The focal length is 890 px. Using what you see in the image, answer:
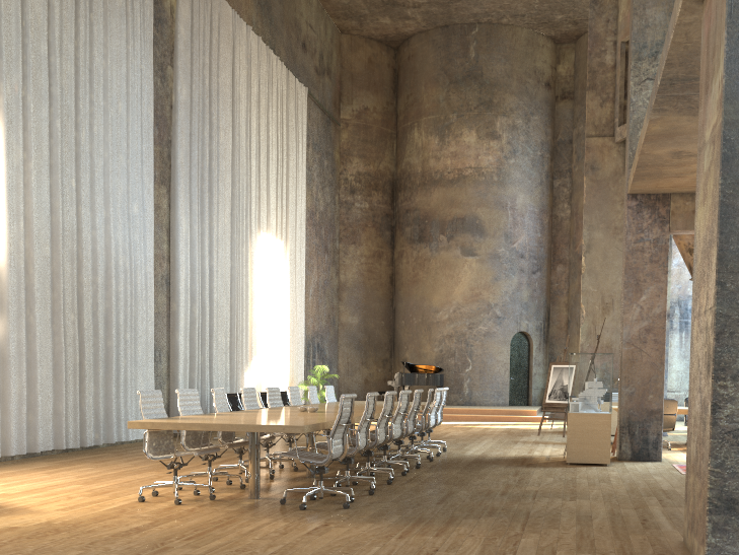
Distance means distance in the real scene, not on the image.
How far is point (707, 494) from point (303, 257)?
1938cm

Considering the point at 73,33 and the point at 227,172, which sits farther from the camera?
the point at 227,172

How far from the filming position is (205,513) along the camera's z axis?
7390mm

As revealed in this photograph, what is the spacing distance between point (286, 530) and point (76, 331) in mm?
7574

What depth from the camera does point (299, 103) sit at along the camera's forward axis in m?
24.1

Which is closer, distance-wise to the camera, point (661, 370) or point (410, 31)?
point (661, 370)

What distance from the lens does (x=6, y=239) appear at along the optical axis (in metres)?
11.8

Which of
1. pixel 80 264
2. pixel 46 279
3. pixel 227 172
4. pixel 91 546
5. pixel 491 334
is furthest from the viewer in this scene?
pixel 491 334

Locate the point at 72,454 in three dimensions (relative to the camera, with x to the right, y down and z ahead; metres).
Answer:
(-4.29, 2.53, 12.84)

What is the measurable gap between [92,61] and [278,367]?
9.40 m

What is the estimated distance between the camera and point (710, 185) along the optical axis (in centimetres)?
582

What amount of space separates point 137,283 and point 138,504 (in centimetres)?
764

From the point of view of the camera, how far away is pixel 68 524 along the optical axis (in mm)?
6841

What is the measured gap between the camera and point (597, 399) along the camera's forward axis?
2334 cm

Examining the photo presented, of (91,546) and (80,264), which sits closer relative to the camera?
(91,546)

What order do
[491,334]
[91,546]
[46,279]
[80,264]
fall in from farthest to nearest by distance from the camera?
[491,334], [80,264], [46,279], [91,546]

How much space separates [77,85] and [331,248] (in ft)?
46.4

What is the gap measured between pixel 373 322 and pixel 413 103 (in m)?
6.74

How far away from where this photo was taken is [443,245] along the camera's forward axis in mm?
27345

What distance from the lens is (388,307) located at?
29039mm

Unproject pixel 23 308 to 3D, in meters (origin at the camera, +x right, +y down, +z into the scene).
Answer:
(-4.51, 0.43, 12.00)

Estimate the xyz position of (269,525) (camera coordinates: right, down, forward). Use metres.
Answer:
(-0.80, 1.93, 6.85)

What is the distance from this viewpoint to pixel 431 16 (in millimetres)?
27447
